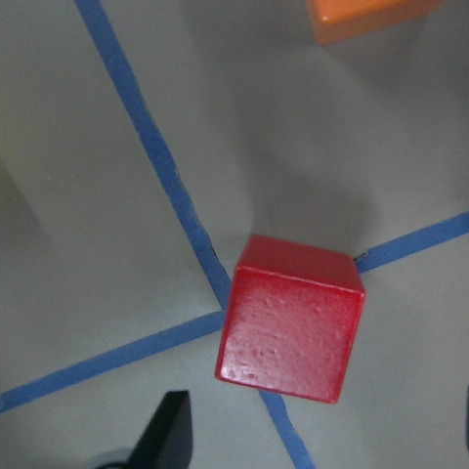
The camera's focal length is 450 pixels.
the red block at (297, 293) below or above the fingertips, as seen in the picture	Above.
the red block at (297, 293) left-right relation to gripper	Left.
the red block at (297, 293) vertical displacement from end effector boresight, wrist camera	36 mm up.
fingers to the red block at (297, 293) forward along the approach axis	11 mm.
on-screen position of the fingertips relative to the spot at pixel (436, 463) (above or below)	Above.
